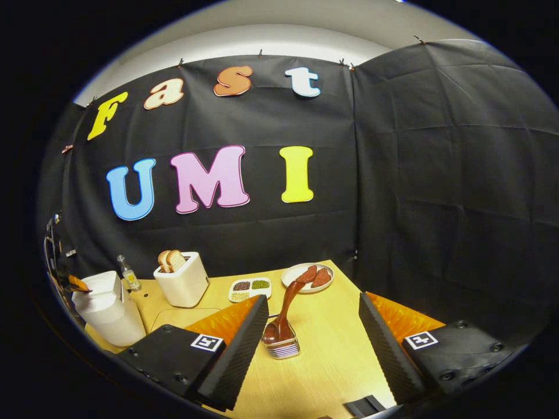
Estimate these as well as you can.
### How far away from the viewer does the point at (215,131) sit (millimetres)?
The z-distance from the camera to the point at (215,131) is 782 millimetres.

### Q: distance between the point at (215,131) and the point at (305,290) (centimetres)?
A string stretched from the point at (215,131) to the point at (305,290) would measure 84.9 centimetres.

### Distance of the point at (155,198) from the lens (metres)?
From the lens, the point at (155,198) is about 0.742 metres away.

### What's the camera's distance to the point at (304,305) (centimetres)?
The point at (304,305) sits 50.0 centimetres from the camera.

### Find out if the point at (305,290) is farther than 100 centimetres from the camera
Nope

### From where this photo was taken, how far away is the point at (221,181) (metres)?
The z-distance from the camera to the point at (221,181) is 0.815 metres.

